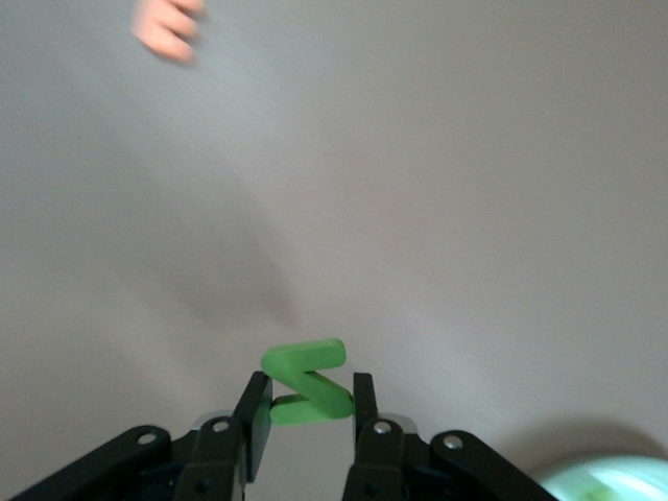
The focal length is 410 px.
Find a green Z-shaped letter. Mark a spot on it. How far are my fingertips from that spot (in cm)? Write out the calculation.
Where the fingertips would meet: pixel (311, 407), depth ~ 16.4 cm
Green Z-shaped letter: pixel (305, 382), depth ~ 15.3 cm
Forward = object depth - fingertip depth = 15.3 - 16.4 = -1.1 cm
Right of the fingertips ~ -0.2 cm
Down from the fingertips ~ -1.4 cm
Straight-line distance = sqrt(forward**2 + right**2 + down**2) = sqrt((-1.1)**2 + (-0.2)**2 + (-1.4)**2) = 1.8 cm
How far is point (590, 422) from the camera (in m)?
0.240
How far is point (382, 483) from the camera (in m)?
0.089
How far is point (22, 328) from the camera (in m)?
0.193
